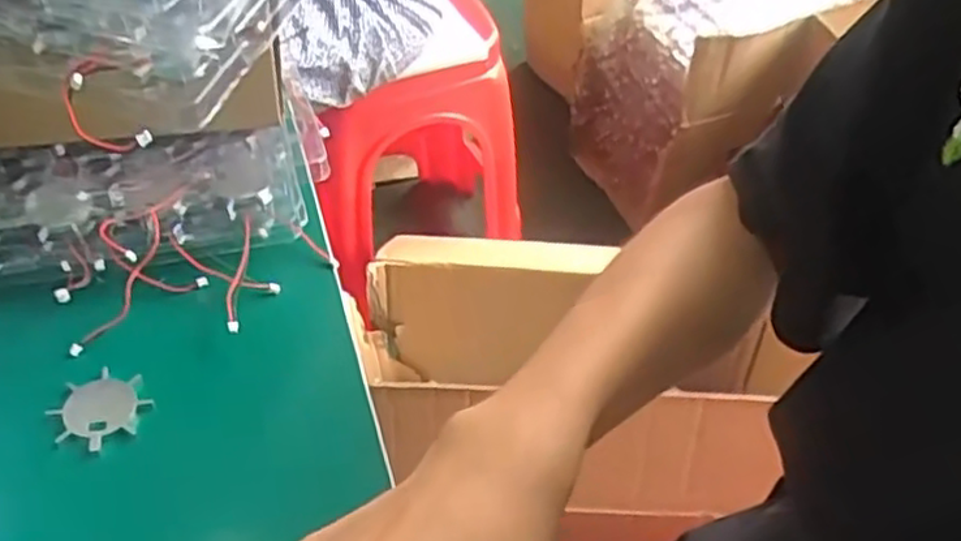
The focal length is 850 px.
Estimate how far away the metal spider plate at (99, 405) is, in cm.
39.3
